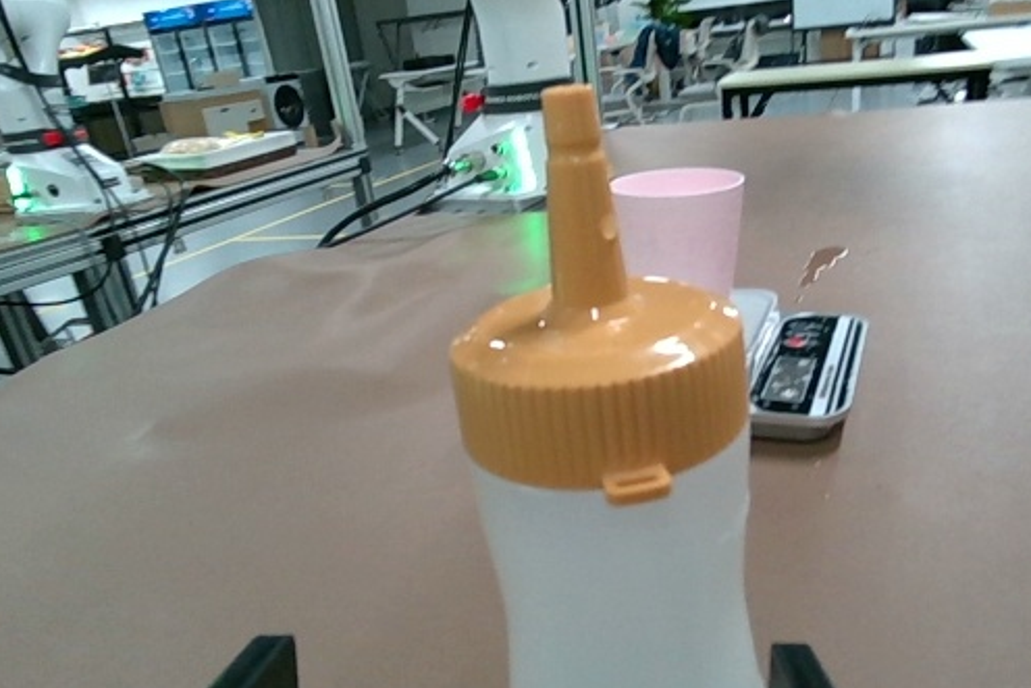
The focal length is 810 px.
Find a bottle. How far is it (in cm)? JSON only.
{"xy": [599, 383], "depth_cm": 11.8}
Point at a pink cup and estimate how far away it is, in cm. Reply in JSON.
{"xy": [678, 215], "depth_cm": 41.7}
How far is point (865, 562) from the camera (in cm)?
31.9
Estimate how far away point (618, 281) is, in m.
0.136
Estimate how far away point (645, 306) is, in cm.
13.5
